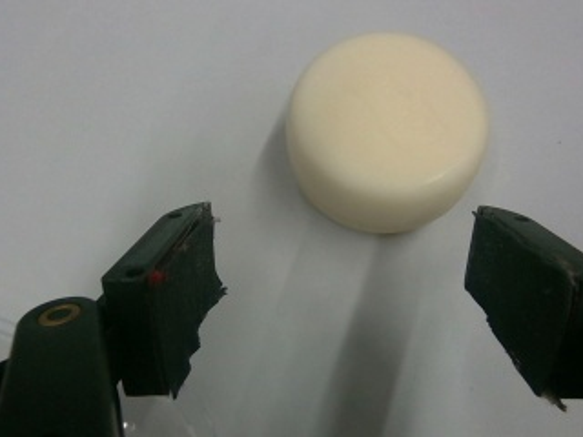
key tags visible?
No.
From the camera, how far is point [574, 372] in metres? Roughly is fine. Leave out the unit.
0.07
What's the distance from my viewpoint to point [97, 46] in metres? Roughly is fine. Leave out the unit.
0.18
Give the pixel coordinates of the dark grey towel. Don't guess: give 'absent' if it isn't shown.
absent
